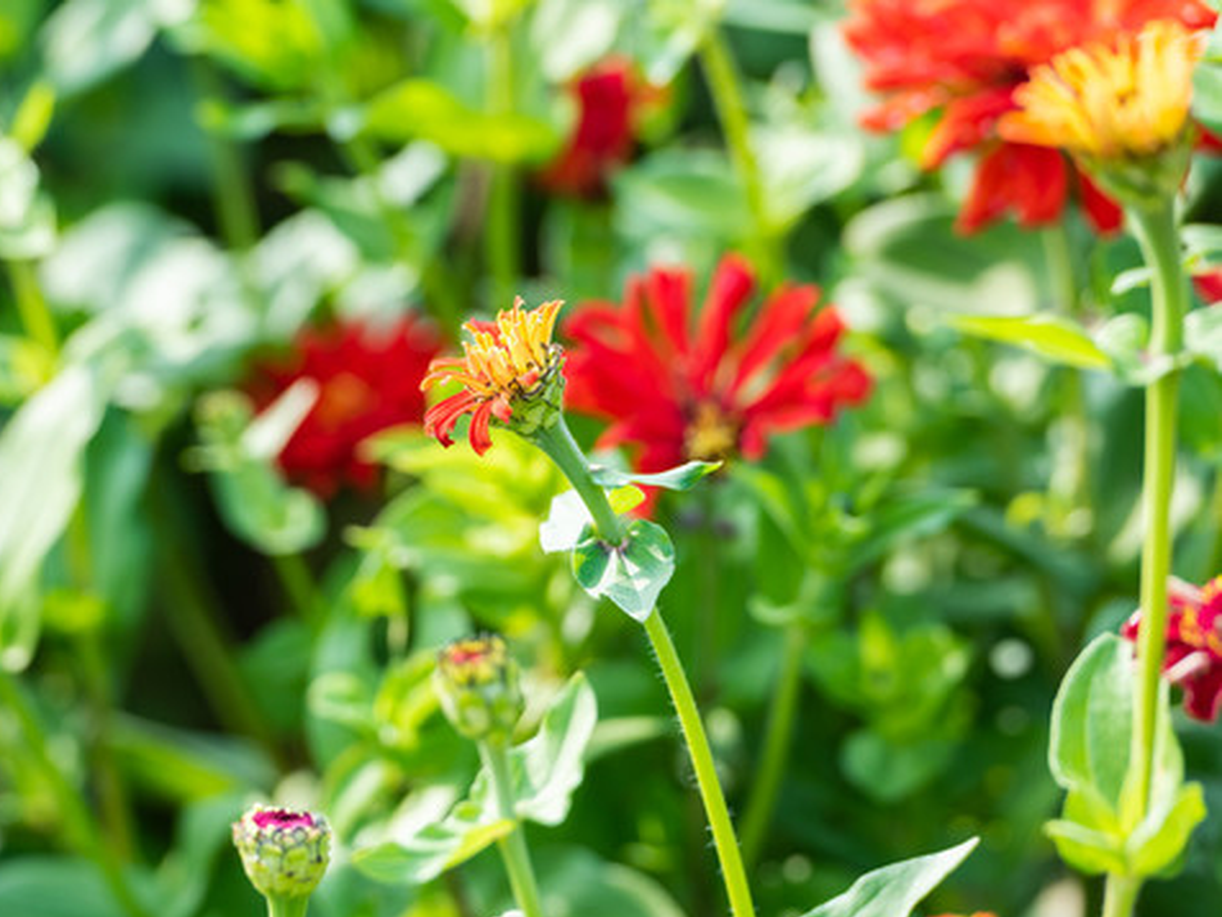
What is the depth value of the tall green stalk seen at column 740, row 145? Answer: 30.5 inches.
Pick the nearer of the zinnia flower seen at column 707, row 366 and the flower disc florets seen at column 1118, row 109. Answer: The flower disc florets.
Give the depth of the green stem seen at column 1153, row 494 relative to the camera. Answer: 20.6 inches.
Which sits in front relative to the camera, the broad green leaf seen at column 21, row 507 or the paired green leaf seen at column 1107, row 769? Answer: The paired green leaf.
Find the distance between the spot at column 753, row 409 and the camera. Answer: 27.2 inches.
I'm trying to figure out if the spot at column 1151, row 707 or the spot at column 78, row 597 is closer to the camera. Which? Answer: The spot at column 1151, row 707.
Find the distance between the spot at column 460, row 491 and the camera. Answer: 28.0 inches.
